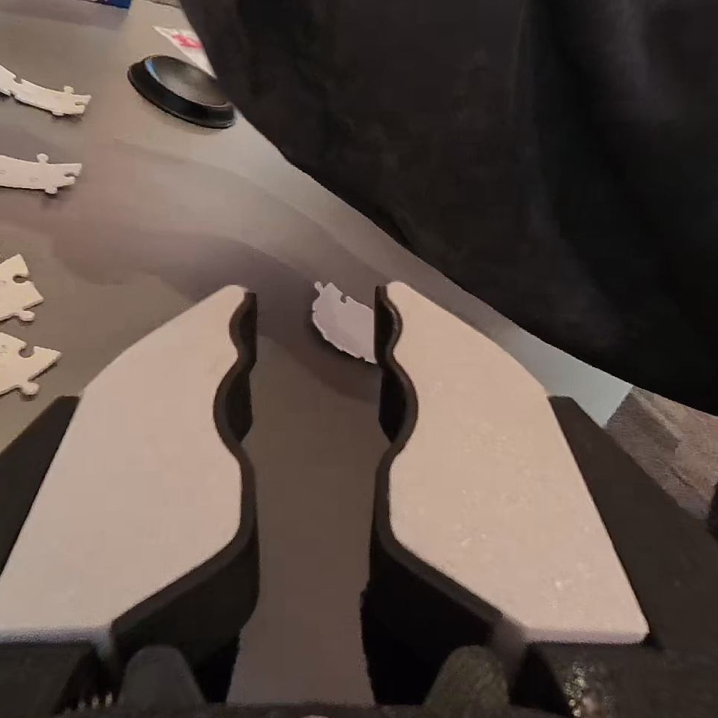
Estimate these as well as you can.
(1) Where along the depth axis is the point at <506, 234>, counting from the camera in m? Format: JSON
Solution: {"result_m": 0.292}
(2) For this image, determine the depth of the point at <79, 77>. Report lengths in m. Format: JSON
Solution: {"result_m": 0.414}
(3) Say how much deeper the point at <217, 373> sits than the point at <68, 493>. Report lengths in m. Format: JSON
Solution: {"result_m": 0.021}
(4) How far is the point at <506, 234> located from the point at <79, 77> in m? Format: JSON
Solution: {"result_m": 0.330}
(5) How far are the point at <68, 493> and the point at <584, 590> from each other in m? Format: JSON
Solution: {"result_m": 0.063}
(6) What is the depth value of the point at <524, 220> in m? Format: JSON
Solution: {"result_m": 0.284}
